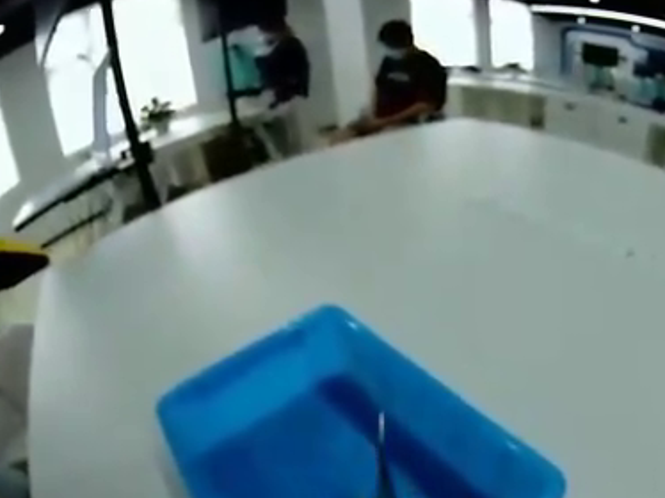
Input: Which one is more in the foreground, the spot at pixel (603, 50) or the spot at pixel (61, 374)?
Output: The spot at pixel (61, 374)
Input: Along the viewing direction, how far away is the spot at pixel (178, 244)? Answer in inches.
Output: 19.6 in
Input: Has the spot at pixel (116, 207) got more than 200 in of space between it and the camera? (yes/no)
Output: No
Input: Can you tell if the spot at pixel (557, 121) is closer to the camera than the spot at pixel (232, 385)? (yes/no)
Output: No
